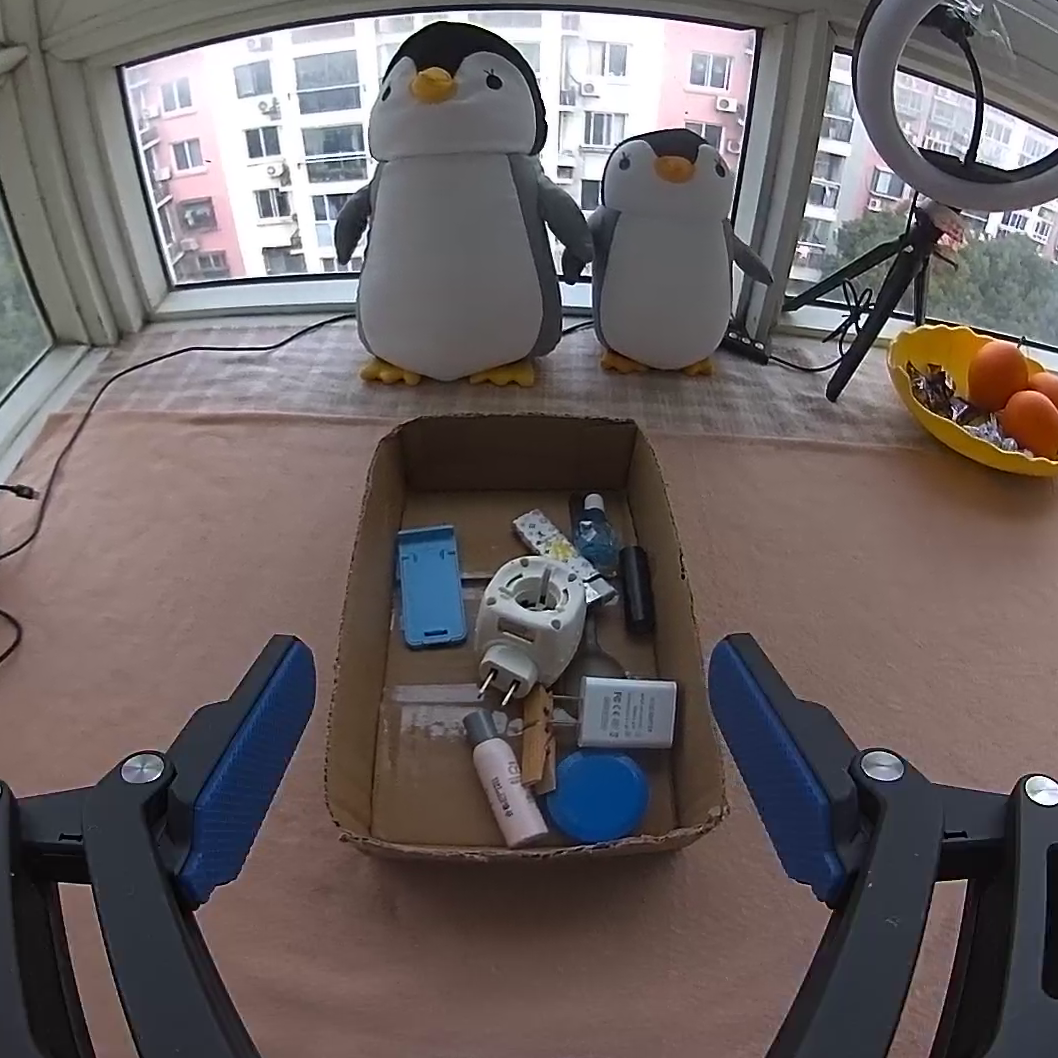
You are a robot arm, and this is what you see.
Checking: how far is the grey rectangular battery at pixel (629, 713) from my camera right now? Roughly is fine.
28 cm
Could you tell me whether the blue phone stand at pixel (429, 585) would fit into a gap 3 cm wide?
no
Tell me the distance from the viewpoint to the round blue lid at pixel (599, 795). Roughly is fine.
26 cm
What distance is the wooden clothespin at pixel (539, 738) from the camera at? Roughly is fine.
28 cm
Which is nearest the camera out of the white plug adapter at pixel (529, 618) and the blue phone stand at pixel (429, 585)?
the white plug adapter
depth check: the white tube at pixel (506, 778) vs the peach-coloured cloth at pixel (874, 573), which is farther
the peach-coloured cloth
